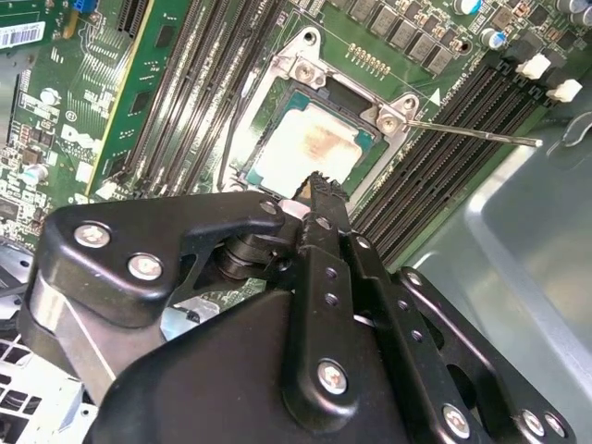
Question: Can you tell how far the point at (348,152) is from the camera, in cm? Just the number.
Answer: 18.0

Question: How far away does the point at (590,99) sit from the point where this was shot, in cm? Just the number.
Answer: 16.3

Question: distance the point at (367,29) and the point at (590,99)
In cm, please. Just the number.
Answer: 10.6

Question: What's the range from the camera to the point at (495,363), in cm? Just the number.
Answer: 9.5

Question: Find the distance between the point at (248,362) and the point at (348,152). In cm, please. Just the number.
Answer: 13.4

